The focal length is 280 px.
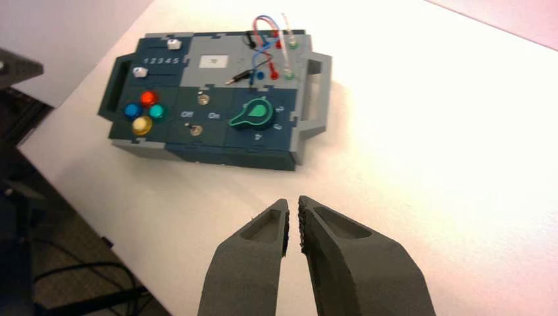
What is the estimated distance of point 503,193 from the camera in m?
0.405

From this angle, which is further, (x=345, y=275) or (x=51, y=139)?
(x=51, y=139)

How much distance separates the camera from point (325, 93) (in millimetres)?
411

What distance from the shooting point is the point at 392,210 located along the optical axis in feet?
1.400

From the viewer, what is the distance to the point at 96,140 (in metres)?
0.573

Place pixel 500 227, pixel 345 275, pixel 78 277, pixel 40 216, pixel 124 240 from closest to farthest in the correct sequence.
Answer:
pixel 345 275, pixel 500 227, pixel 40 216, pixel 124 240, pixel 78 277

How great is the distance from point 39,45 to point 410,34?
701 millimetres

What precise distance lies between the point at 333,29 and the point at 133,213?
0.512 meters

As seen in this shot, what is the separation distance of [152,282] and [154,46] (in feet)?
1.348

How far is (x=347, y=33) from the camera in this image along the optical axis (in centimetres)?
53.6

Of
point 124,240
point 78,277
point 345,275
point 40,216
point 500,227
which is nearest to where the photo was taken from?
point 345,275

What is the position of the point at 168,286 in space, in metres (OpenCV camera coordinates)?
(-0.180, 0.214, 0.457)

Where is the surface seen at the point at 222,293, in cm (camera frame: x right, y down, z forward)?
(-1.4, 3.4, 6.9)

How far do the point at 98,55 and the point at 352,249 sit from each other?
0.743 m

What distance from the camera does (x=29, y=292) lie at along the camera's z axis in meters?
0.402

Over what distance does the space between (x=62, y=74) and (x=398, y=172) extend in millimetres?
697

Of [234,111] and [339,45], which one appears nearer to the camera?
[234,111]

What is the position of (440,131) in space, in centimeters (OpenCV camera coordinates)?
(26.2, -4.0, 44.8)

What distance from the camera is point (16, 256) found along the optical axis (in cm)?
40.1

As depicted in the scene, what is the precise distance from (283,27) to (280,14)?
0.118 ft

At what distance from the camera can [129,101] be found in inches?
18.61

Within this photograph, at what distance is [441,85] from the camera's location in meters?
0.470

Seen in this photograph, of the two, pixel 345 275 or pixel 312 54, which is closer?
pixel 345 275
